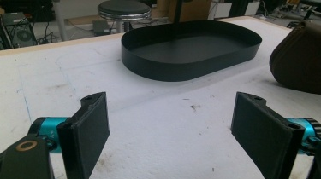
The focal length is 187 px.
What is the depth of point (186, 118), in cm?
21.9
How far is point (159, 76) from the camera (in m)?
0.27
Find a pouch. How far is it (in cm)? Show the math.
Position in the image: (308, 60)
Opposite edges: (302, 22), (302, 90)
Apparent size = 90 − 22 = 68 px
Real size ≈ 9.9 cm
Distance = focal length × real size / apparent size = 187 × 9.9 / 68 = 27.2 cm
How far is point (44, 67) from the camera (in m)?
0.29
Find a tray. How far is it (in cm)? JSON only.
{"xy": [191, 51], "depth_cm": 36.8}
